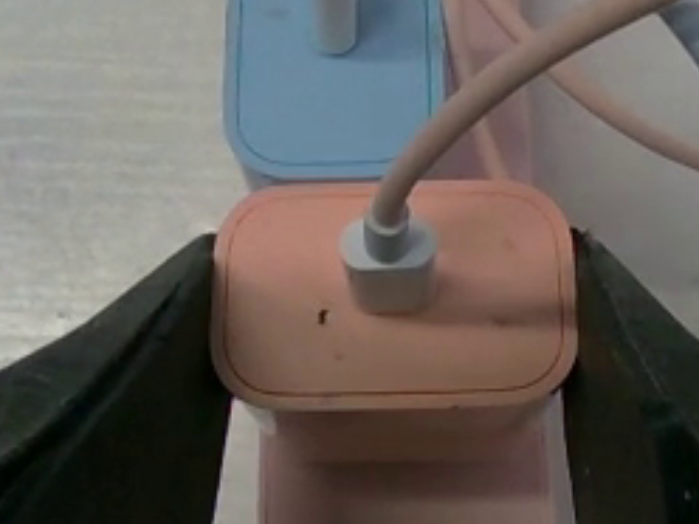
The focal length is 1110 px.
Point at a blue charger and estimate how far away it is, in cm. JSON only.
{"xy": [311, 114], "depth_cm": 13.6}
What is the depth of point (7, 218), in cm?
20.4
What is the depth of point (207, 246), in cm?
13.8
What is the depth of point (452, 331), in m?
0.127
